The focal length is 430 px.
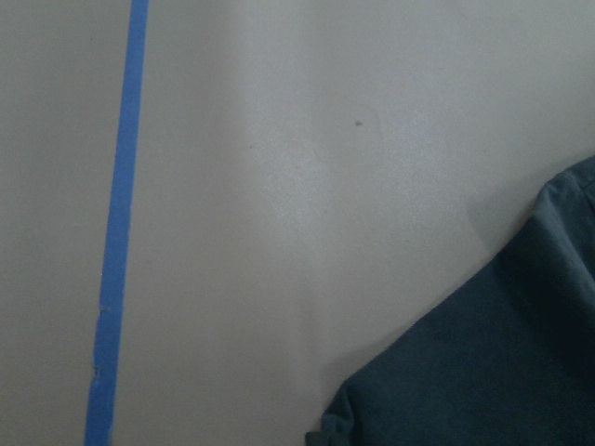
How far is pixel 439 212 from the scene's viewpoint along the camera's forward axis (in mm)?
220

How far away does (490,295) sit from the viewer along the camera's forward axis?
204 millimetres

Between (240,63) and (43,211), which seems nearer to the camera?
(43,211)

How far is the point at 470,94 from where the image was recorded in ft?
0.834

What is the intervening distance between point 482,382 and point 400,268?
0.060 m

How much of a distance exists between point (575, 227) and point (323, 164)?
132 mm

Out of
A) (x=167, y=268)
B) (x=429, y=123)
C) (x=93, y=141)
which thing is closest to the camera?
(x=167, y=268)

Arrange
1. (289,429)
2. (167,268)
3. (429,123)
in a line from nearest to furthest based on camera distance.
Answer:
(289,429)
(167,268)
(429,123)

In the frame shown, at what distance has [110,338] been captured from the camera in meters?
0.179

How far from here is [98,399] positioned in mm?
169

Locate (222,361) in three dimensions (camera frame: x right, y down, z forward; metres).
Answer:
(-0.031, 0.057, 0.180)

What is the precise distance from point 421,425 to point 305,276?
7.8cm

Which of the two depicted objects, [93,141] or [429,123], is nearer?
[93,141]

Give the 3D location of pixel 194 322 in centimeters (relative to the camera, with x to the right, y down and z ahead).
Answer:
(-4.4, 4.2, 18.5)

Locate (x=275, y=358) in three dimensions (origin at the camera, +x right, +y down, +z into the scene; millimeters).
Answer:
(-9, 56, 183)

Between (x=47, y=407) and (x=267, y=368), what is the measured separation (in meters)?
0.086

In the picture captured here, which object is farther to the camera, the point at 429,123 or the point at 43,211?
the point at 429,123

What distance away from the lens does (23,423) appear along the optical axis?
0.535 feet

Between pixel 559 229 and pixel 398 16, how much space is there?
0.532 ft

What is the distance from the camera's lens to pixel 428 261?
0.684ft

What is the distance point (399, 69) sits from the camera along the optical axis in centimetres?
25.6

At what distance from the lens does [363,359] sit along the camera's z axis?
0.613ft

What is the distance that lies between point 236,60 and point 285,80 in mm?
30
